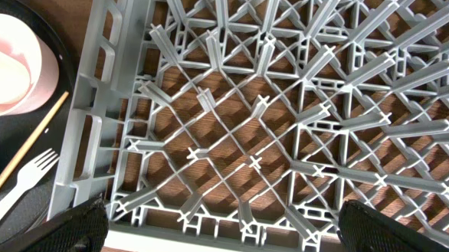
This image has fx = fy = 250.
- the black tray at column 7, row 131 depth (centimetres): 32.0
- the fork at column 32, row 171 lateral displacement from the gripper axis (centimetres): left: 23.5
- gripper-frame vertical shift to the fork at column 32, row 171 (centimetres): down: 11.1
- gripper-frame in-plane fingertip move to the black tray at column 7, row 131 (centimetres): left: 28.3 / down: 7.4
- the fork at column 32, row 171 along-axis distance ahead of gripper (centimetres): 17.4
